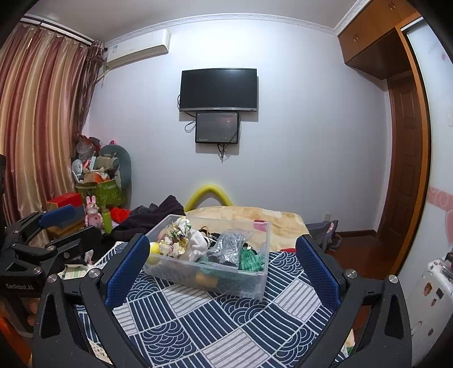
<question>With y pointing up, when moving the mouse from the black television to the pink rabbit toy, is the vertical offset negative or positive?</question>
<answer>negative</answer>
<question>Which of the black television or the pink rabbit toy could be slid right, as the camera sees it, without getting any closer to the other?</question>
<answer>the black television</answer>
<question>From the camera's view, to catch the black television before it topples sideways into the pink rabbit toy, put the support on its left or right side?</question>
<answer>left</answer>
